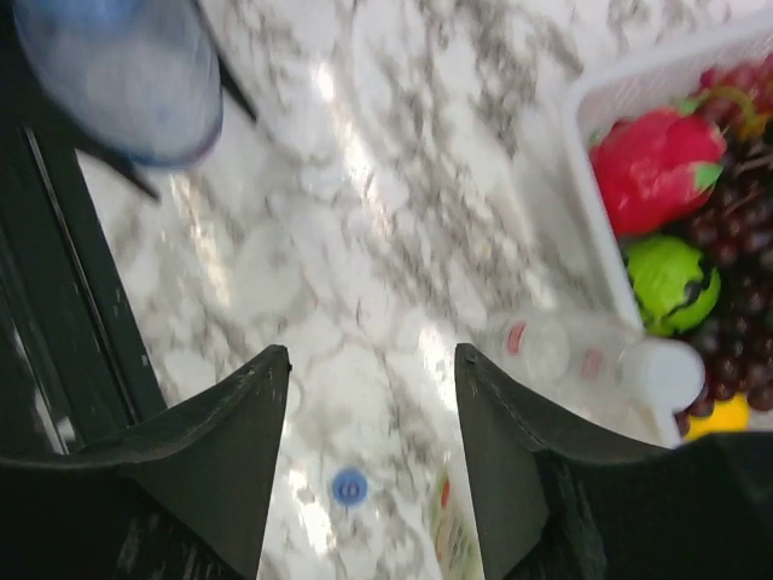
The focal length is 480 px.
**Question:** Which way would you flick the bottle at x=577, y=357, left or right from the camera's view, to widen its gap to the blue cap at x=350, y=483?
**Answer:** right

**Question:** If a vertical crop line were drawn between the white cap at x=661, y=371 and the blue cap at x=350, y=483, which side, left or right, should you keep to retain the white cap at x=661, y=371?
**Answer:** right

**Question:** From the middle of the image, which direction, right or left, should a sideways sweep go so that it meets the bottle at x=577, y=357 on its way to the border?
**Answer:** right

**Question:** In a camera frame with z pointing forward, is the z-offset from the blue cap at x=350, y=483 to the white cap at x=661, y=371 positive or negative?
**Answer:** negative

